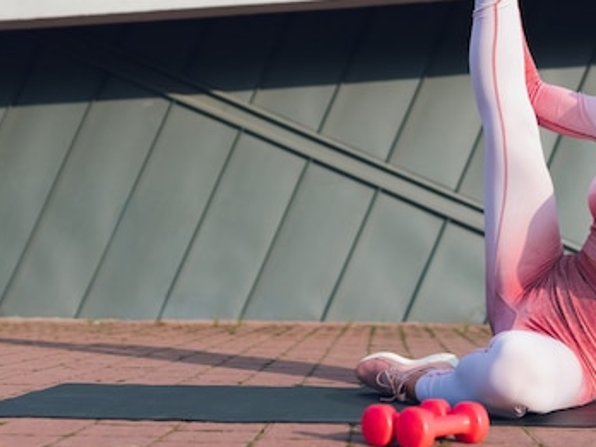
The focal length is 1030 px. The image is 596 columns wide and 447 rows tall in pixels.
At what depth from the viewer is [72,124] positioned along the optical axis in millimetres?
10564

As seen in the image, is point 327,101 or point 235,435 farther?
point 327,101

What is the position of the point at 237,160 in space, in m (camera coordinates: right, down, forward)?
(-0.59, -0.62, 10.13)

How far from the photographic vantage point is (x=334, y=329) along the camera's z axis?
925 cm

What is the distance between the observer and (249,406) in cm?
396

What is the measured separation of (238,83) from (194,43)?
2.08ft

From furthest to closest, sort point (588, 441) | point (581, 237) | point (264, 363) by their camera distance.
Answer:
point (581, 237)
point (264, 363)
point (588, 441)

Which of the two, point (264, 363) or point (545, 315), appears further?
point (264, 363)

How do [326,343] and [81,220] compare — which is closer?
[326,343]

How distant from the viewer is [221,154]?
1018cm

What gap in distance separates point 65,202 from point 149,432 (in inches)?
285

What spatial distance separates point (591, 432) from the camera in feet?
11.1

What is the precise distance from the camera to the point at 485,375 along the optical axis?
3.53m

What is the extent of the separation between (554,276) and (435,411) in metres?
0.88

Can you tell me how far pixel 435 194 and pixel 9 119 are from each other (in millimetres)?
4455

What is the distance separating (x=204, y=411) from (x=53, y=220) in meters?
6.90

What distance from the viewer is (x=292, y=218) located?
32.6ft

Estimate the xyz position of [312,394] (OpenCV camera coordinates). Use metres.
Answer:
(0.06, 0.72, 4.36)

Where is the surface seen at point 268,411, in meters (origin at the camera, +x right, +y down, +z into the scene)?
(-0.11, 0.69, 3.81)

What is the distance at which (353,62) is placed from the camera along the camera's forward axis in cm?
1010

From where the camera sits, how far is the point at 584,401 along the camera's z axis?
3.84 m

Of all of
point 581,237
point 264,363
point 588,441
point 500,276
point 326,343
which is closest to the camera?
point 588,441

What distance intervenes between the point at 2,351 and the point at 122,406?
320cm
